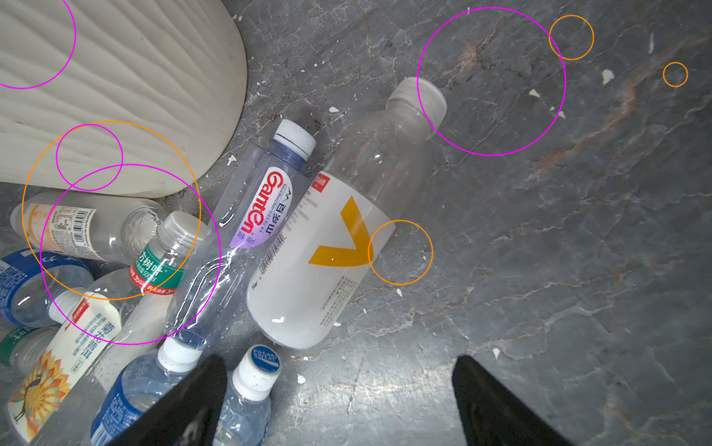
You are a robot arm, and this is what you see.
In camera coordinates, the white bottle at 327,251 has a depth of 0.151 metres.
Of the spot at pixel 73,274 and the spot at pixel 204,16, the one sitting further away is the spot at pixel 73,274.
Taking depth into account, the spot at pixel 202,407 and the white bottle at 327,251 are 0.093 metres apart.
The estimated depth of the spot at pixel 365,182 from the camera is 0.155 metres.
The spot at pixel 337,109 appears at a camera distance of 0.229 metres.
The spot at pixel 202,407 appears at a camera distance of 0.070 metres.
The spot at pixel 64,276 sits 0.241 metres from the camera.
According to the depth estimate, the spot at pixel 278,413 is 0.220 metres from the camera.
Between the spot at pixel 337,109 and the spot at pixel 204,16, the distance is 0.120 metres.
